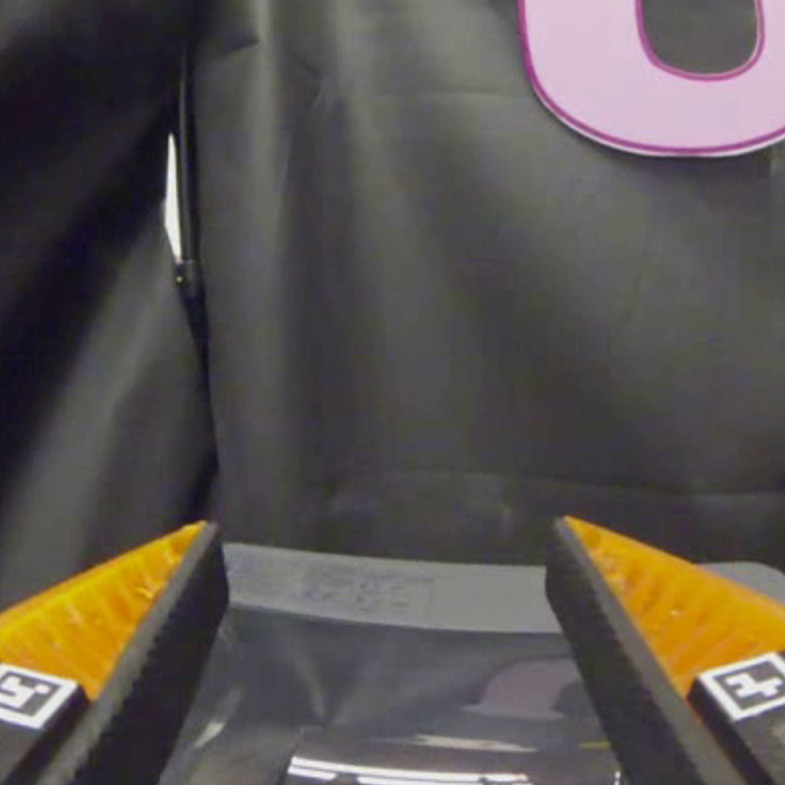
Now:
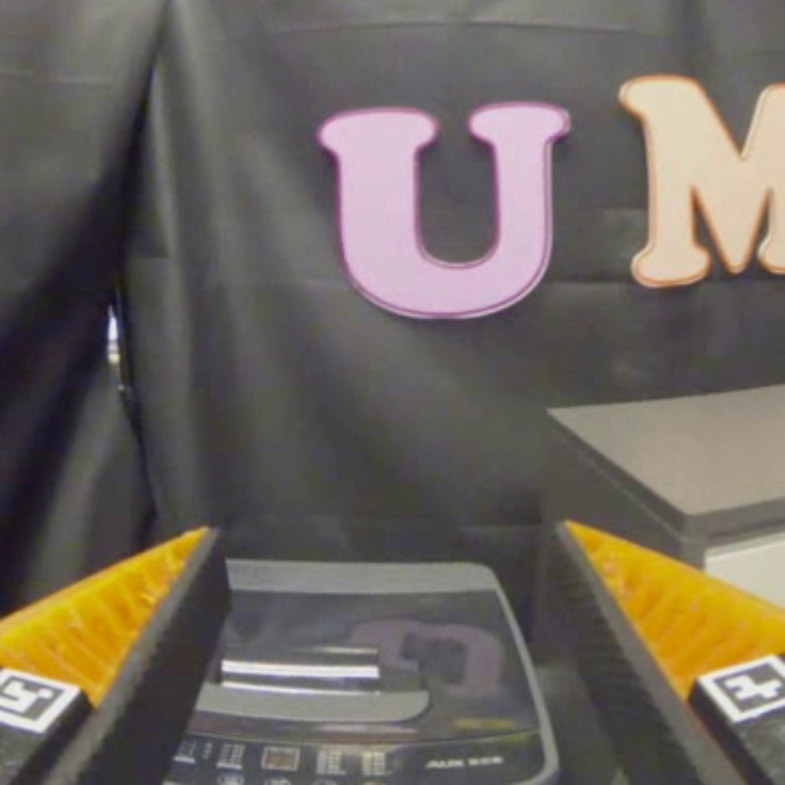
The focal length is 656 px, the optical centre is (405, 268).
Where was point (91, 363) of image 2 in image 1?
[127, 218]
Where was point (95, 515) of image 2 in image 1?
[120, 460]
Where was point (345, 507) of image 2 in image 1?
[514, 471]
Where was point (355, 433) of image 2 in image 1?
[543, 347]
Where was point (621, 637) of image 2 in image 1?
on the gripper
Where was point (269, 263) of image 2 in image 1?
[411, 70]
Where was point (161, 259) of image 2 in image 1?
[246, 51]
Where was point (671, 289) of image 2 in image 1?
out of view
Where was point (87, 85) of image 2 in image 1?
out of view
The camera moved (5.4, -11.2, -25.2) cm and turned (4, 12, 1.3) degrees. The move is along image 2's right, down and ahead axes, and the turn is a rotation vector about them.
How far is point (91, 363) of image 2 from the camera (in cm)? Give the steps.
Match in image 1: (127, 218)
Lens distortion: too large to triangulate
Depth ≈ 60.7 cm
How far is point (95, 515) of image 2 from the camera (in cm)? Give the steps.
Match in image 1: (120, 460)
Lens distortion: too large to triangulate
Depth ≈ 57.8 cm
